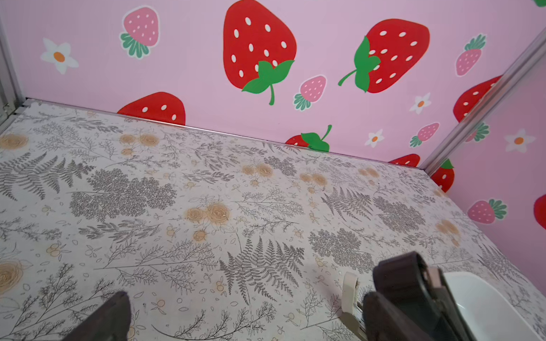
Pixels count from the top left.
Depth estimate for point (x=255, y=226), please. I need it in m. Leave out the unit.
0.430

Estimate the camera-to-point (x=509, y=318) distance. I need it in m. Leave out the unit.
0.423

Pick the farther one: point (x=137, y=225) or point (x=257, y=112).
point (x=257, y=112)

